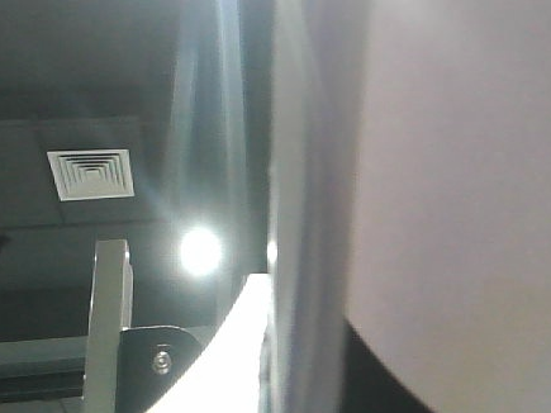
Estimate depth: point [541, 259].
The depth is 81 mm.
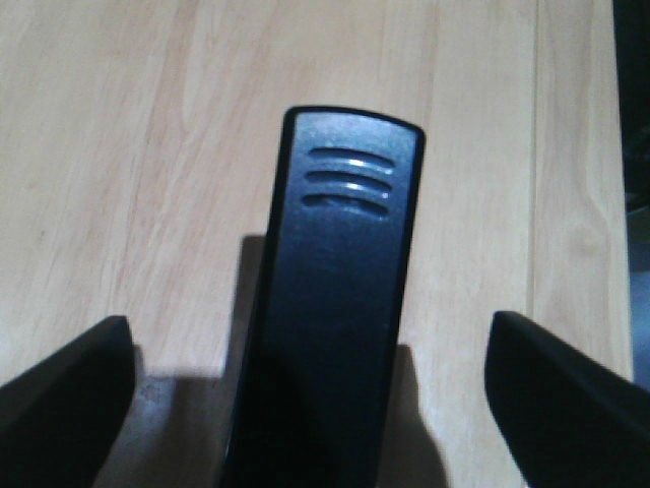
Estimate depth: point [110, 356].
The depth is 101 mm.
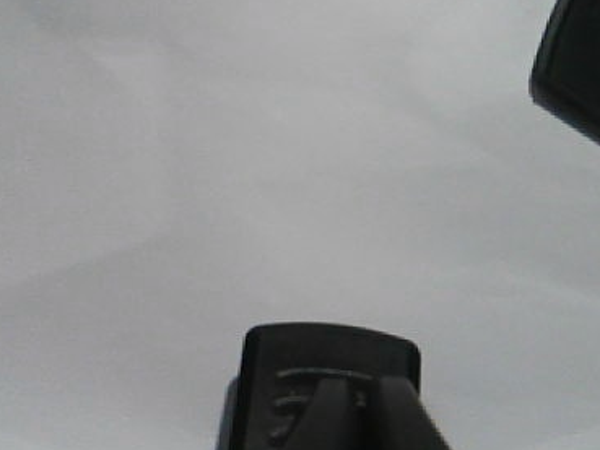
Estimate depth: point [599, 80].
The depth is 154 mm.
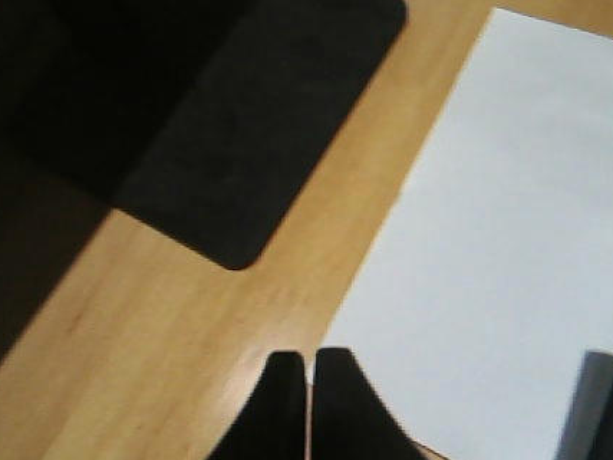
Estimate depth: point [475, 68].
The depth is 346 mm.
